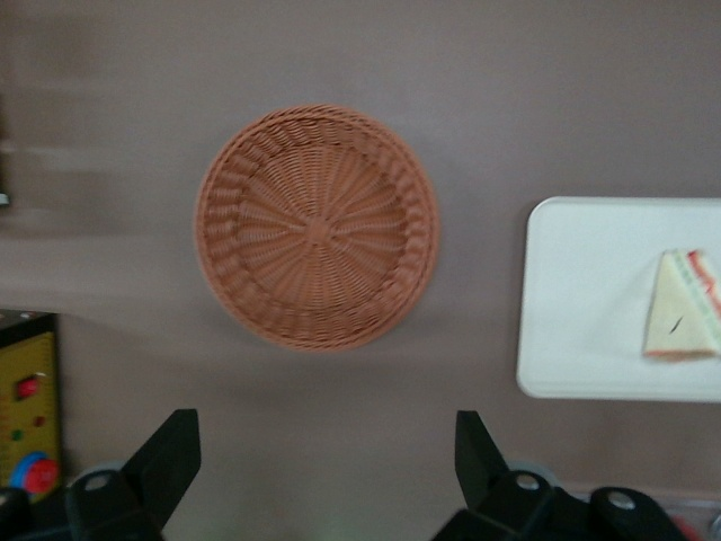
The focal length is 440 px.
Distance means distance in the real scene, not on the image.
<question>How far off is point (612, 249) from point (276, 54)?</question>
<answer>49.6 cm</answer>
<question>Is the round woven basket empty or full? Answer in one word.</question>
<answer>Empty</answer>
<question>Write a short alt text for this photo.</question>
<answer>A robot gripper above a grey surface with a round wicker basket, a white tray holding a sandwich-like wedge, and a yellow control box.</answer>
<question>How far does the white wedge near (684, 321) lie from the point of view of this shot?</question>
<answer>57.6 cm</answer>
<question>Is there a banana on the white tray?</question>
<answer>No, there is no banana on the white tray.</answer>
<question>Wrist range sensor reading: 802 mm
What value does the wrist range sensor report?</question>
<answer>802 mm</answer>
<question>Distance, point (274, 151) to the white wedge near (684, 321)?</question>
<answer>57.9 cm</answer>
